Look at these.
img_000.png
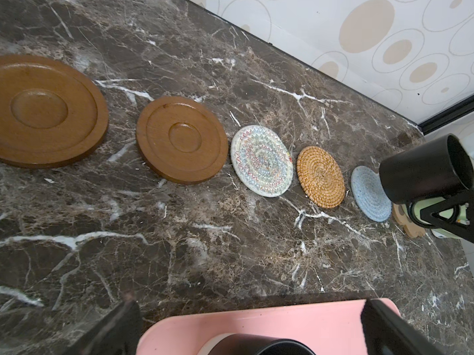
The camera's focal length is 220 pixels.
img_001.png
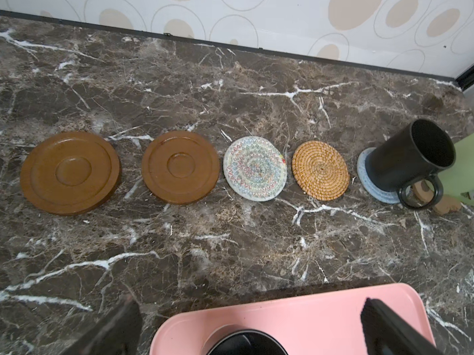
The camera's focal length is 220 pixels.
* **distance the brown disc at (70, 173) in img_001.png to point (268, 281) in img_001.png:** 12 inches.
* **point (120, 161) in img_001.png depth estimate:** 13 inches.
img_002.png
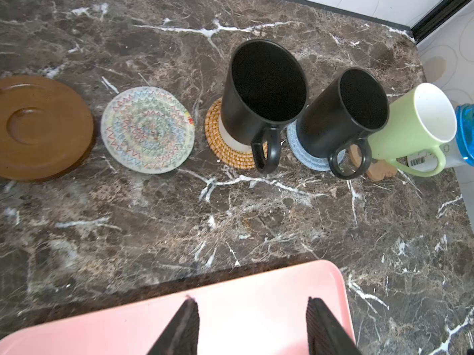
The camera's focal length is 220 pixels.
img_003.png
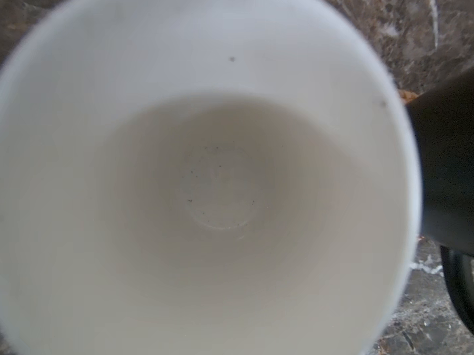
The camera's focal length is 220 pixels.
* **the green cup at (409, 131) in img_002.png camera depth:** 12 inches.
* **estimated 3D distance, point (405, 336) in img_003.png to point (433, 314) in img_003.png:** 1 inch.
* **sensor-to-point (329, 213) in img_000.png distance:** 14 inches.
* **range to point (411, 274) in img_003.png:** 6 inches.
